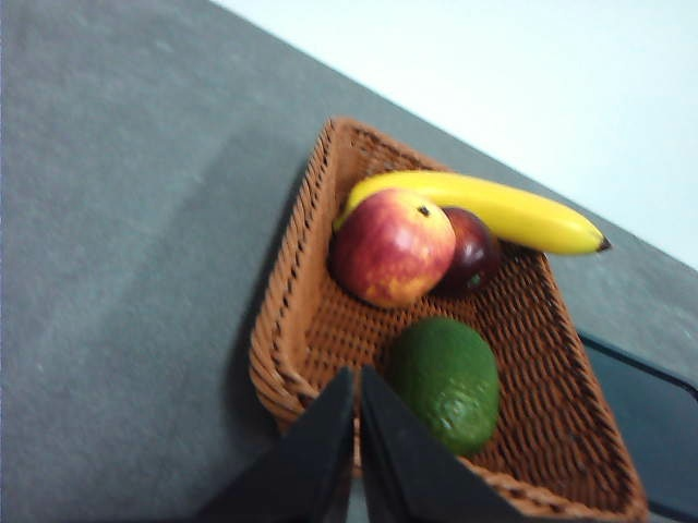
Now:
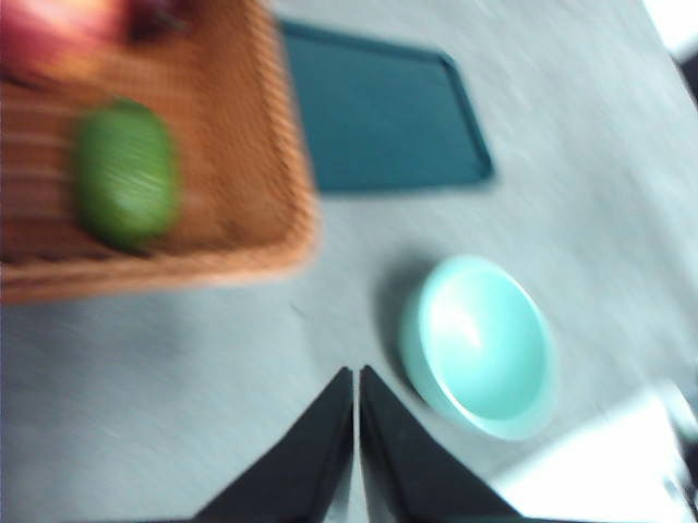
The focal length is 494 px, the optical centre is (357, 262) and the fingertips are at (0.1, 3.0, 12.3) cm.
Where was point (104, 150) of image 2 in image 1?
[434, 349]
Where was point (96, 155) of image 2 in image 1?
[427, 354]
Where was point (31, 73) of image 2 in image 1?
[380, 290]
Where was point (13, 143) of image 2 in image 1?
[339, 338]
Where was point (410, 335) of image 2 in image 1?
out of view
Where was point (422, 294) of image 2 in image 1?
out of view
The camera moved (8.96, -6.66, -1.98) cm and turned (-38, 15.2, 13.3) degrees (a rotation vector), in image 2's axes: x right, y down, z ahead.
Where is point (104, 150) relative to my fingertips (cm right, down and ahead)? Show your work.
In image 1: (434, 349)
Lens distortion: small
Corrected for the turn = (434, 349) rotated by (38, -15.2, -13.3) degrees = (277, -6)
Parallax in x = 277 - 104 = 173 px
Pixels from centre = 277 - 357 = -80 px
Depth = (focal length * move right - pixels from centre * move ahead) / parallax = (494 * 8.96 - (-80) * (-1.98)) / 173 = (4426.24 - 158.4) / 173 = 4267.84 / 173 = 24.7 cm
Right of the camera ~ -12.5 cm
Down from the camera ~ -5.5 cm
Offset = (right, down, depth) - fingertips = (-12.5, -5.5, 24.7) - (0.1, 3.0, 12.3) = (-12.6, -8.5, 12.4) cm
Between the fingers? no
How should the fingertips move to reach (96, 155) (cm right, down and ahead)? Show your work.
In image 1: (427, 354)
Lens distortion: small
Corrected for the turn = (427, 354) rotated by (38, -15.2, -13.3) degrees = (270, 2)
Parallax in x = 270 - 96 = 174 px
Pixels from centre = 270 - 357 = -87 px
Depth = (focal length * move right - pixels from centre * move ahead) / parallax = (494 * 8.96 - (-87) * (-1.98)) / 174 = (4426.24 - 172.26) / 174 = 4253.98 / 174 = 24.4 cm
Right of the camera = (x - centre x) * depth / focal length = (96 - 357) * 24.4 / 494 = -12.9 cm
Down from the camera = (y - centre y) * depth / focal length = (155 - 262) * 24.4 / 494 = -5.3 cm
Offset = (right, down, depth) - fingertips = (-12.9, -5.3, 24.4) - (0.1, 3.0, 12.3) = (-13.0, -8.3, 12.1) cm
Between the fingers? no
